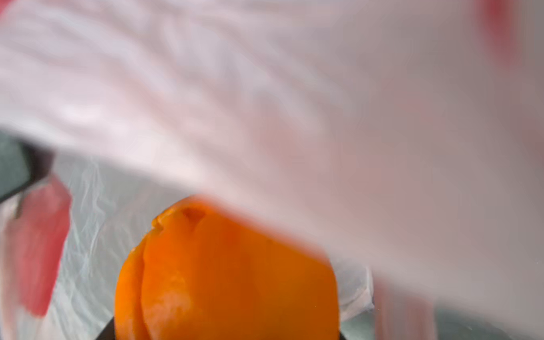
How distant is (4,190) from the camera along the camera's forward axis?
0.184 ft

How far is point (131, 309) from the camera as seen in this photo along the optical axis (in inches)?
2.31

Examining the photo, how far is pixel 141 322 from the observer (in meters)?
0.057

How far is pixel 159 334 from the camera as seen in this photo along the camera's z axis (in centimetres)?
5.5
